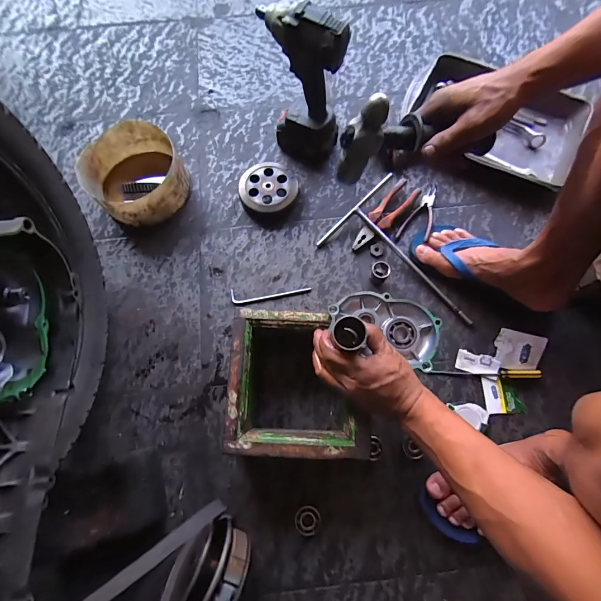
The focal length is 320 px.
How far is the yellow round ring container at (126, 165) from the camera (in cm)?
61.9
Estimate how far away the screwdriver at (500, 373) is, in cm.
53.8
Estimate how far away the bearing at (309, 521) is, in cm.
48.0
